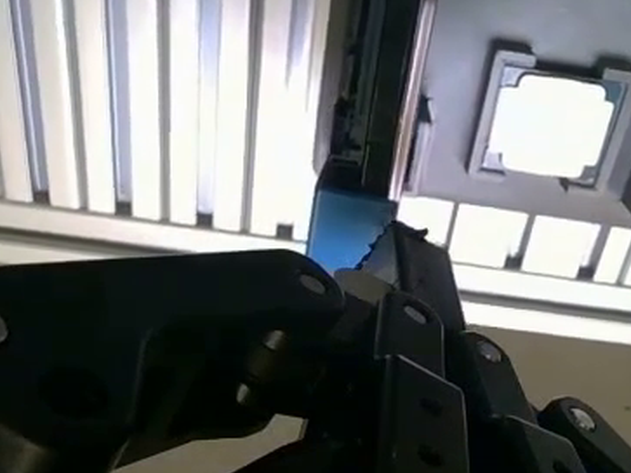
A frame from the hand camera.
* **the spot at (562, 432) observed depth (cm):** 10.9
* **camera depth of the spot at (4, 141) (cm):** 35.5
* **camera depth of the disk at (372, 56) (cm):** 16.0
* **viewer distance to the spot at (484, 312) (cm):** 36.7
* **the spot at (395, 435) distance from lens (cm):** 8.2
* **the spot at (449, 458) depth value (cm):** 8.3
* **distance between the disk at (372, 56) and the spot at (449, 458) (cm):** 10.3
